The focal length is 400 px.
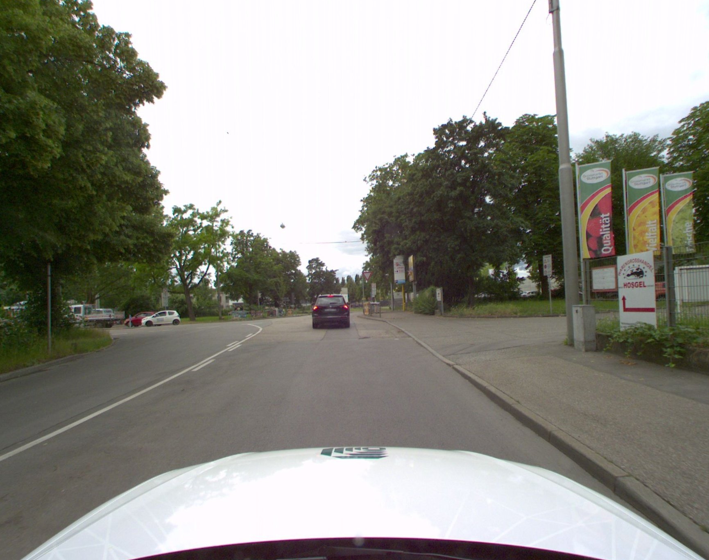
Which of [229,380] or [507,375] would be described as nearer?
[507,375]

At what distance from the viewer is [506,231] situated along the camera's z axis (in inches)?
946

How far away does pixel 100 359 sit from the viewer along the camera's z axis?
39.9 ft

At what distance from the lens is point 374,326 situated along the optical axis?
1906cm

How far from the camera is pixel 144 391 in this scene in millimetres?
7027

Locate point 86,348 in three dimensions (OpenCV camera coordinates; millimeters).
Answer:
(-10159, 2565, 14780)

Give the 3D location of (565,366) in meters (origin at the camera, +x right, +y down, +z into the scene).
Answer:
(3.53, 1.44, 6.68)

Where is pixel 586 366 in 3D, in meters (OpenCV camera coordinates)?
(3.83, 1.42, 6.56)

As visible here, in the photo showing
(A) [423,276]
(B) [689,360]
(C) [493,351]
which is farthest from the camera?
(A) [423,276]

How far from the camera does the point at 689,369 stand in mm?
5729

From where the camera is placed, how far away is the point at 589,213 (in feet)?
71.4

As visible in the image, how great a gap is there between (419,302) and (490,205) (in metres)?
7.18

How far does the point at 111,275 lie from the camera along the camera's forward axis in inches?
2067

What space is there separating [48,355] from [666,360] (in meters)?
15.2

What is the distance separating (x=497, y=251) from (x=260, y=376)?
1730 centimetres

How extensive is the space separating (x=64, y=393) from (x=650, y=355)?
10379 mm

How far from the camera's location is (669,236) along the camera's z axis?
24486mm

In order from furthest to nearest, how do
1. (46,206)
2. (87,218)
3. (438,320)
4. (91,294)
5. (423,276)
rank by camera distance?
(91,294) → (423,276) → (438,320) → (87,218) → (46,206)

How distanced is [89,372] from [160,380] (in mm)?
2928

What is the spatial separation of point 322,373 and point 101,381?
4780 mm

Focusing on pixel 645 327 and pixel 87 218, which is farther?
pixel 87 218

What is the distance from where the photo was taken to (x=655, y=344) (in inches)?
253

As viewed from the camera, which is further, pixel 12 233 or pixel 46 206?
pixel 46 206
